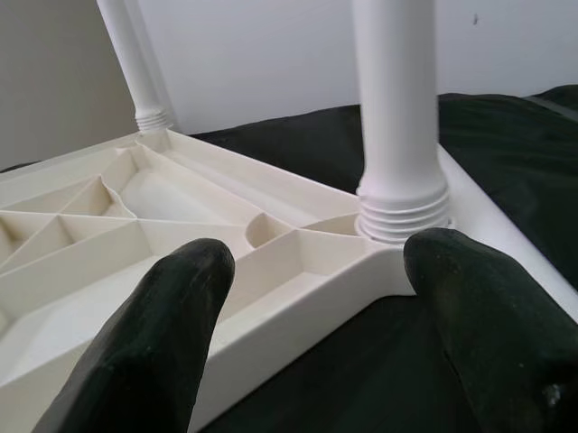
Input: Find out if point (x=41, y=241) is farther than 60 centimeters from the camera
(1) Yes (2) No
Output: 2
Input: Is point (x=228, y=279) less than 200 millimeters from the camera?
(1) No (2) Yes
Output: 2
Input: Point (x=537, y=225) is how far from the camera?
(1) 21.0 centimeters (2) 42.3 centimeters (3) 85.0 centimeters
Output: 1
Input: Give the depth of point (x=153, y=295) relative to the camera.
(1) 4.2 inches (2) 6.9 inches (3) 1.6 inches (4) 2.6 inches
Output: 4
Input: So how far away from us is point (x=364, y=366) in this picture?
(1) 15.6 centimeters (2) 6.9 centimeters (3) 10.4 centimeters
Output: 1
